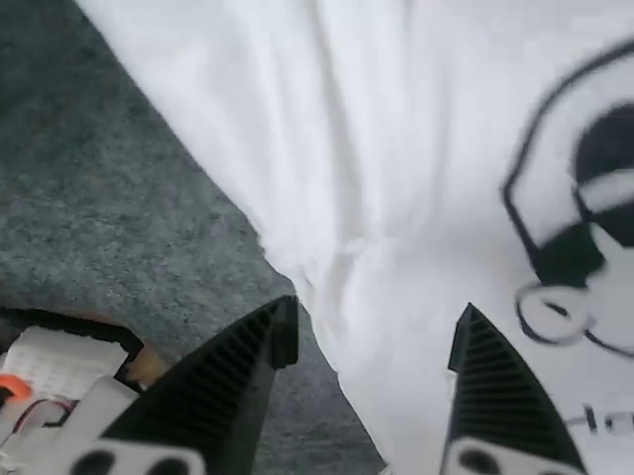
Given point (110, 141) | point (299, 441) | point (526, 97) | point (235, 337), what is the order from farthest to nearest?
point (299, 441) → point (110, 141) → point (526, 97) → point (235, 337)

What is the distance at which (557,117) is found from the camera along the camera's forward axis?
0.133 metres

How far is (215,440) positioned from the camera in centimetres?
8.1

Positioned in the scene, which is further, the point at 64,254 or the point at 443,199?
the point at 64,254

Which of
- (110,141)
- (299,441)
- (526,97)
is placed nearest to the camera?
(526,97)

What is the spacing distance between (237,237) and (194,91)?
0.192 feet

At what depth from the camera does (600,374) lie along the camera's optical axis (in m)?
0.188

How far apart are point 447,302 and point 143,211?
12.8cm

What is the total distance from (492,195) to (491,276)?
1.40 inches

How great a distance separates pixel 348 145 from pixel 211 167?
0.168 feet

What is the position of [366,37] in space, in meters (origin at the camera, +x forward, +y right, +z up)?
(0.128, 0.012, 0.057)

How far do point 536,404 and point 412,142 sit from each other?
8.6 cm

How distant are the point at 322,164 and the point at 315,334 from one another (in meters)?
0.087

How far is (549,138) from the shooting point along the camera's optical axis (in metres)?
0.137

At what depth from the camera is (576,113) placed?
5.17 inches

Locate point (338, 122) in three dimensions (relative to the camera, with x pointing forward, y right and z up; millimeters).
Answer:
(145, 4, 38)

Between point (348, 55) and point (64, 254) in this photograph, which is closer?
point (348, 55)

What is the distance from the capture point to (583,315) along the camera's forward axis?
0.172 metres

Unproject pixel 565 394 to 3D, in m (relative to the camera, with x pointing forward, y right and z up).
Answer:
(0.198, 0.106, -0.069)

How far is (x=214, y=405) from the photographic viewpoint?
0.089 metres

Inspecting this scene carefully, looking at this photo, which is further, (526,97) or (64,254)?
(64,254)

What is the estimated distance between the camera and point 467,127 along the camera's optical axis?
0.455 feet

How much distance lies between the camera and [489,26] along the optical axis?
12.2cm
